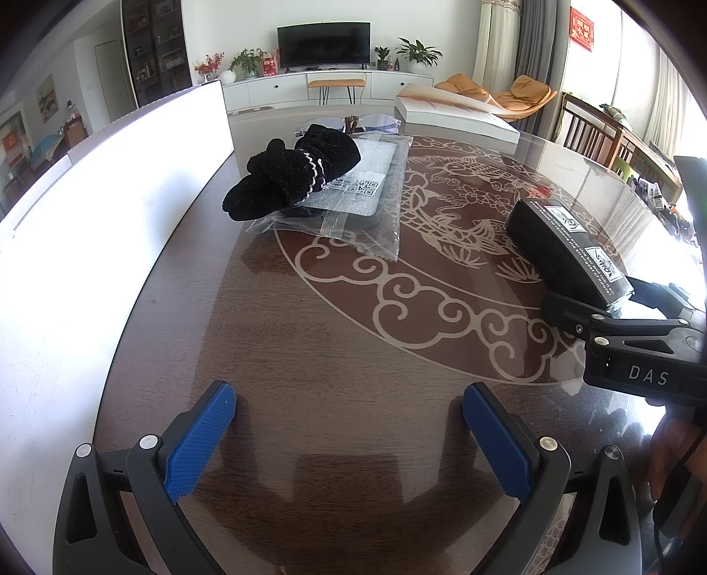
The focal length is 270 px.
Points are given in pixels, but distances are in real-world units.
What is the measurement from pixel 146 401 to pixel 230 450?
0.057 m

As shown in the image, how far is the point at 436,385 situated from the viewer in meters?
0.118

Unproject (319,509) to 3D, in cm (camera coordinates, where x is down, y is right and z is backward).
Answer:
(8.1, -1.0, -8.7)

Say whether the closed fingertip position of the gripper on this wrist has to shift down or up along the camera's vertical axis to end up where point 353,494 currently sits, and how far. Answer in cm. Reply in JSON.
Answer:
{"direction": "down", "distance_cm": 4.0}

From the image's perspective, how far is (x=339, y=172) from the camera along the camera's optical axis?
0.183m

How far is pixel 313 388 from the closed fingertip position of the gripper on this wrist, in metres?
0.019

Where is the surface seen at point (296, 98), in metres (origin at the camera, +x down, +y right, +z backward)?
(-2.026, -0.481, -2.050)

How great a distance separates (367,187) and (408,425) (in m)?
0.166

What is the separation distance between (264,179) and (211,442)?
144 mm

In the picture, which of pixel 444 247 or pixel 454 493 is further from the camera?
pixel 444 247

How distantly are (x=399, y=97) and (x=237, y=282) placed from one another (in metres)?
0.466

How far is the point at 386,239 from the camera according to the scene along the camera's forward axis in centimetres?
16.1

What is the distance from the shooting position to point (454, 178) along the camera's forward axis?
234mm

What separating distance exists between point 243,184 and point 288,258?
5.7 cm

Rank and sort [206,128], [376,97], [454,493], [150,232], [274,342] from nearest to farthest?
1. [454,493]
2. [274,342]
3. [150,232]
4. [206,128]
5. [376,97]

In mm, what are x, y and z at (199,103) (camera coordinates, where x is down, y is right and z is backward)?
(-199, -143, -181)

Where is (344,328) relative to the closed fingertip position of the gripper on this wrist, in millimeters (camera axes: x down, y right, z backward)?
(-24, 0, -5)

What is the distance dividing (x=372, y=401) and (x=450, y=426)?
3.7cm

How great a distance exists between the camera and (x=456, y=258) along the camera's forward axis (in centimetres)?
16.6

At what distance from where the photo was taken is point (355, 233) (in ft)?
0.535

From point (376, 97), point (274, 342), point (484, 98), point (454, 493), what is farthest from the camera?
point (376, 97)

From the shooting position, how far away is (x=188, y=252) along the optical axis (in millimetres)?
173

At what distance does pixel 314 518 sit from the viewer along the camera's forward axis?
0.084 metres

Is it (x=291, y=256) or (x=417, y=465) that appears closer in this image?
(x=417, y=465)

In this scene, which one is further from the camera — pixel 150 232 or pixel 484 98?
pixel 484 98

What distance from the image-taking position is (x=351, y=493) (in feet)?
0.298

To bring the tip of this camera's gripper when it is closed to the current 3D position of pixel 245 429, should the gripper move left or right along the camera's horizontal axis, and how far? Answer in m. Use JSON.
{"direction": "left", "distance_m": 0.044}
